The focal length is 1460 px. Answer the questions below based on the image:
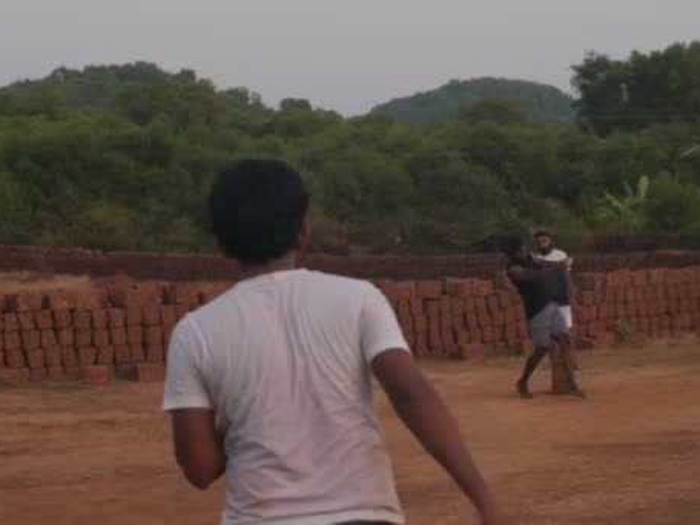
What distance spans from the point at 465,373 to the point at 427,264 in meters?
11.1

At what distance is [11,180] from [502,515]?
39.3 m

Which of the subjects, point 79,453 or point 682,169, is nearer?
point 79,453

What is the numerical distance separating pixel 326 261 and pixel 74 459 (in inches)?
704

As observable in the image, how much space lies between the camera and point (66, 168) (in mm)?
42208

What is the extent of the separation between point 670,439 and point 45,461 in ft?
15.0

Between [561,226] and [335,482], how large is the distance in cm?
4039

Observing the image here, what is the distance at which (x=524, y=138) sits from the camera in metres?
52.4

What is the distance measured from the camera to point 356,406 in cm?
300

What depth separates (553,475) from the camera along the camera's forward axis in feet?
30.4

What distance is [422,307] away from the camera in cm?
1900

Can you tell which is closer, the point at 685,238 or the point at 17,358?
the point at 17,358

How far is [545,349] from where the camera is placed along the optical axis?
1330cm

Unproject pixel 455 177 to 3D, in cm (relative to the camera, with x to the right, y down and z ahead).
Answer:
(325, -263, 4512)

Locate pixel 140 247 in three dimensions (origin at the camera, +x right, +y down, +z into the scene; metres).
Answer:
(-5.25, -0.37, 36.86)

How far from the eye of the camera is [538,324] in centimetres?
1330

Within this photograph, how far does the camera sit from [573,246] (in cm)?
3709

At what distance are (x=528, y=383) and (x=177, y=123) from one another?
1767 inches

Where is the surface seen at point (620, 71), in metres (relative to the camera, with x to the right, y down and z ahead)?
(12.23, -8.63, 65.79)

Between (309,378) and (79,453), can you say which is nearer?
(309,378)

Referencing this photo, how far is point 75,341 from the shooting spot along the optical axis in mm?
16626

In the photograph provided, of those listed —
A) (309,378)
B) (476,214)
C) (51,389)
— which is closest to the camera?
(309,378)

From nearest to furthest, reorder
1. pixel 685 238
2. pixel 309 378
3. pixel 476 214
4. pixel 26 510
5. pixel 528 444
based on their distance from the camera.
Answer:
pixel 309 378
pixel 26 510
pixel 528 444
pixel 685 238
pixel 476 214
